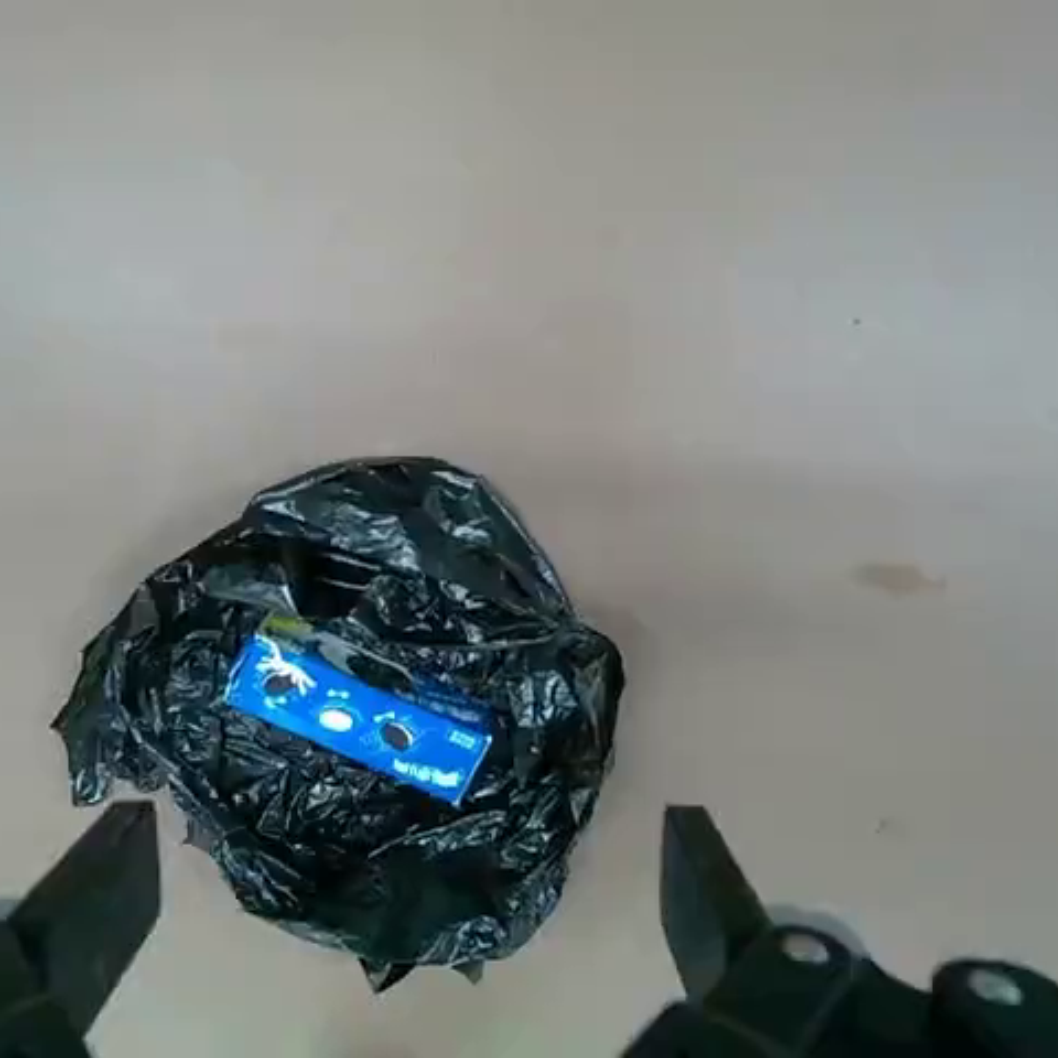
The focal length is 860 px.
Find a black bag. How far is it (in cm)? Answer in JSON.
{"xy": [400, 556], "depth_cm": 51.4}
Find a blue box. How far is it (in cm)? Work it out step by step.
Location: (283, 684)
Opposite edges: (236, 662), (476, 768)
Span in pixels = √((476 - 236)² + (768 - 662)²) = 262 px
True span ≈ 17.6 cm
Distance from the camera = focal length × true span / span in pixels = 860 × 17.6 / 262 = 57.8 cm
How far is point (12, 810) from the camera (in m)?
0.639
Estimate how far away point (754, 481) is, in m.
0.617
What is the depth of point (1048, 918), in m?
0.701
